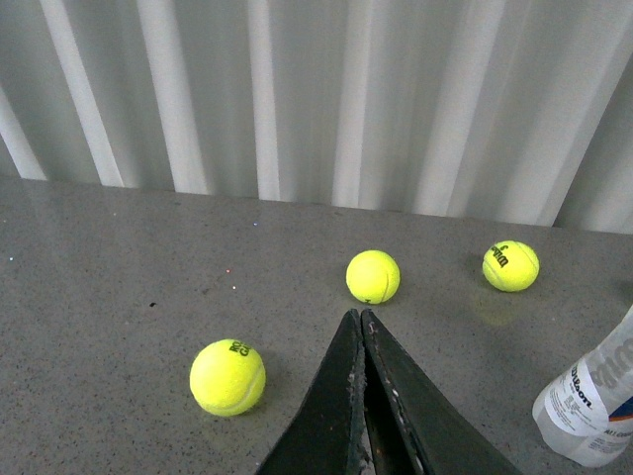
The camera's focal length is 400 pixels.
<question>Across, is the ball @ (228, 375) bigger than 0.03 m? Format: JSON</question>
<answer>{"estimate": true}</answer>
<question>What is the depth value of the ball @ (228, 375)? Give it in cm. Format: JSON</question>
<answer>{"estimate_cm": 33.5}</answer>
